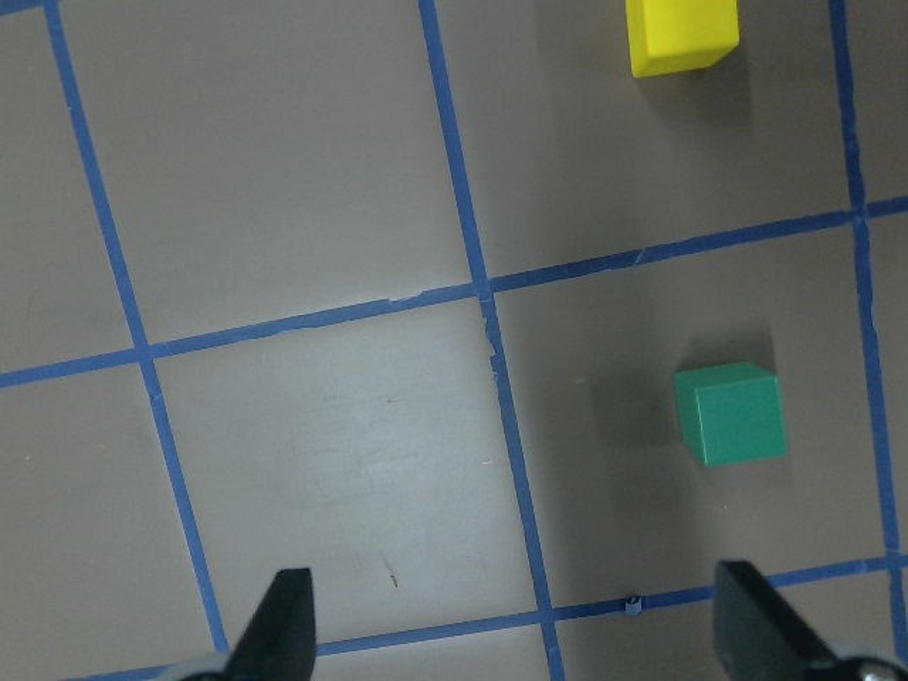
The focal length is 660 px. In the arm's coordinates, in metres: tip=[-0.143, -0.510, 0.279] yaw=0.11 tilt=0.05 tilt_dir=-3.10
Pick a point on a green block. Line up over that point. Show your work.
Green block: pixel (729, 403)
Going straight down, the gripper lands at: (502, 381)
Error right in the picture ≈ 0.133 m
Error up in the picture ≈ -0.007 m
Picture right, in the arm's axes = (cos(yaw), sin(yaw)) = (cos(0.11), sin(0.11)) = (0.994, 0.110)
Picture up, in the arm's axes = (-sin(yaw), cos(yaw)) = (-0.110, 0.994)
Move = error right * picture right + error up * picture up = 0.133 * (0.994, 0.110) + (-0.007) * (-0.110, 0.994) = (0.133, 0.008) m
Goal = tip + move = (-0.143, -0.510) + (0.133, 0.008) = (-0.010, -0.502) m
Length of the move = sqrt(0.133^2 + 0.008^2) = 0.133 m
Lined up to begin with (within 0.02 m)? 0.133 >= 0.02, so no
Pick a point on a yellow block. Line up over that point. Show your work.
Yellow block: pixel (673, 34)
Going straight down, the gripper lands at: (502, 381)
Error right in the picture ≈ 0.095 m
Error up in the picture ≈ 0.200 m
Picture right, in the arm's axes = (cos(yaw), sin(yaw)) = (cos(0.11), sin(0.11)) = (0.994, 0.110)
Picture up, in the arm's axes = (-sin(yaw), cos(yaw)) = (-0.110, 0.994)
Move = error right * picture right + error up * picture up = 0.095 * (0.994, 0.110) + 0.200 * (-0.110, 0.994) = (0.072, 0.209) m
Goal = tip + move = (-0.143, -0.510) + (0.072, 0.209) = (-0.071, -0.301) m
Length of the move = sqrt(0.072^2 + 0.209^2) = 0.221 m
Lined up to begin with (within 0.02 m)? 0.221 >= 0.02, so no
